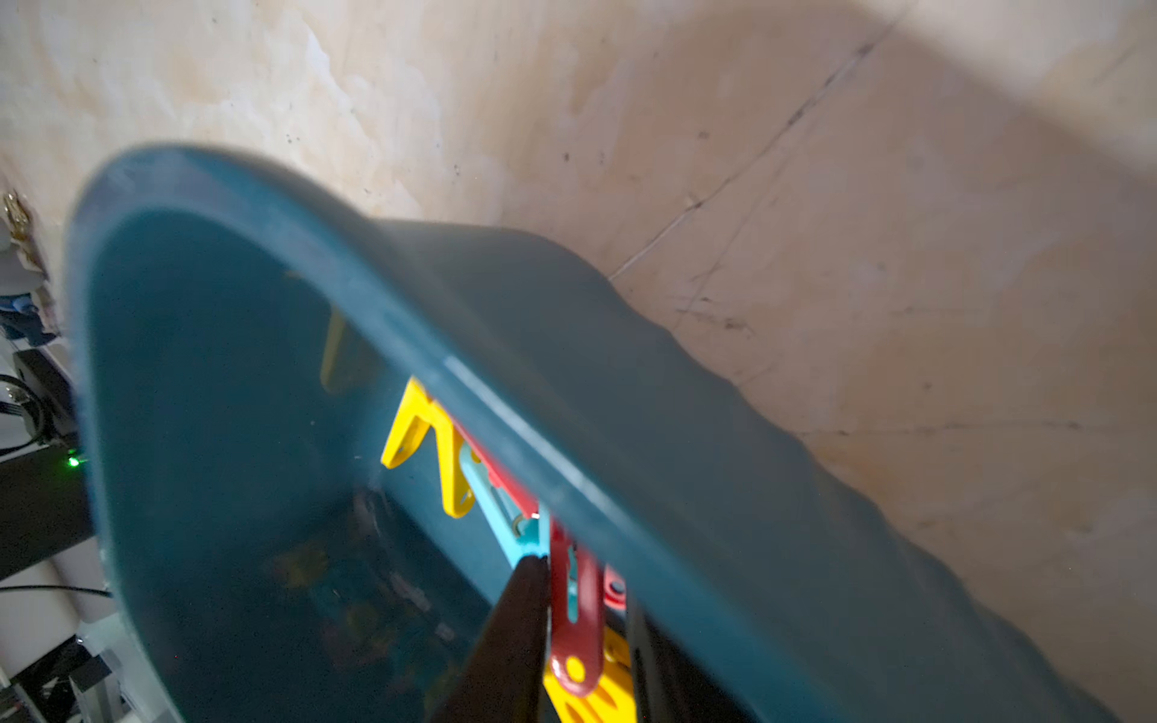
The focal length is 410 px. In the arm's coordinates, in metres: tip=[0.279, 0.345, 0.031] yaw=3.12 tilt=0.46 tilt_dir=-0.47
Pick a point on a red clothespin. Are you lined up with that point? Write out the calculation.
Red clothespin: pixel (576, 651)
Going straight down, the gripper lands at: (582, 587)
Offset right in the picture ~ 0.003 m
Offset up in the picture ~ -0.005 m
Picture right, in the arm's axes = (cos(yaw), sin(yaw)) = (cos(3.12), sin(3.12)) = (-1.000, 0.022)
Picture up, in the arm's axes = (-sin(yaw), cos(yaw)) = (-0.022, -1.000)
Move = offset right * picture right + offset up * picture up = 0.003 * (-1.000, 0.022) + (-0.005) * (-0.022, -1.000) = (-0.003, 0.005) m
Target = tip + move = (0.279, 0.345) + (-0.003, 0.005) = (0.276, 0.350) m
Length of the move = sqrt((-0.003)**2 + 0.005**2) = 0.006 m
Lined up (within 0.02 m)? 0.006 < 0.02, so yes
